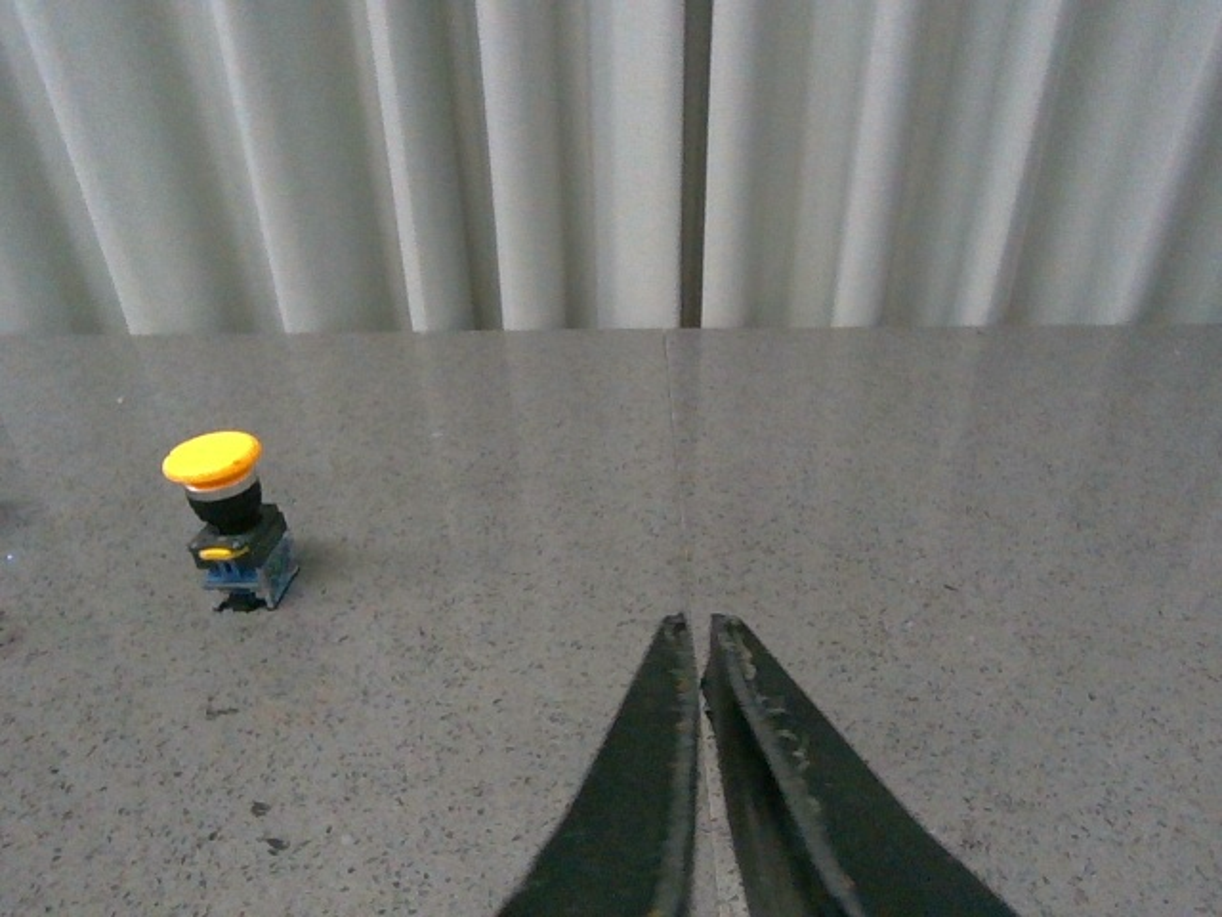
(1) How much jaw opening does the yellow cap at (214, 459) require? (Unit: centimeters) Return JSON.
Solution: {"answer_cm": 3.7}
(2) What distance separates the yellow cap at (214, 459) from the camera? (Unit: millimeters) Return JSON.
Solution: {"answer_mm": 314}
